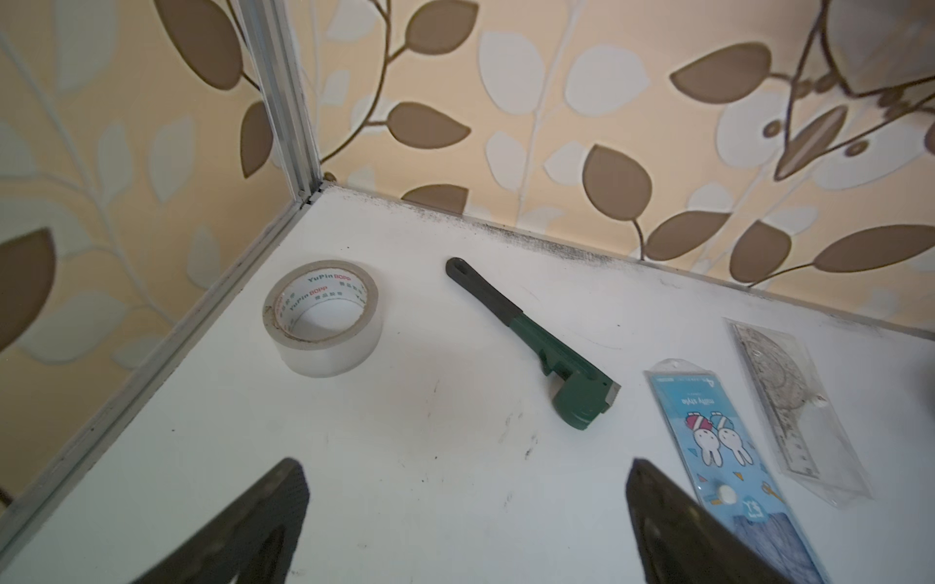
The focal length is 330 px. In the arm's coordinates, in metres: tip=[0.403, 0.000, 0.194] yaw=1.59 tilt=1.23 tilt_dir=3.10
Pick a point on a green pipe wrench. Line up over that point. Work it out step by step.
Green pipe wrench: at (539, 346)
Spot straight below the gripper: (423, 557)
Gap right in the image: about 0.103 m
Gap up in the image: about 0.160 m
Image right, in the arm's axes = (cos(yaw), sin(yaw)) = (cos(1.59), sin(1.59)) = (-0.019, 1.000)
Image up, in the arm's axes = (-sin(yaw), cos(yaw)) = (-1.000, -0.019)
Move = gap right * image right + gap up * image up = 0.103 * (-0.019, 1.000) + 0.160 * (-1.000, -0.019) = (-0.162, 0.100) m
Target = tip + move = (0.403, 0.000) + (-0.162, 0.100) = (0.241, 0.100) m
Length of the move = sqrt((-0.162)^2 + 0.100^2) = 0.190 m
Lined up before moving (within 0.02 m)? 0.190 >= 0.02, so no
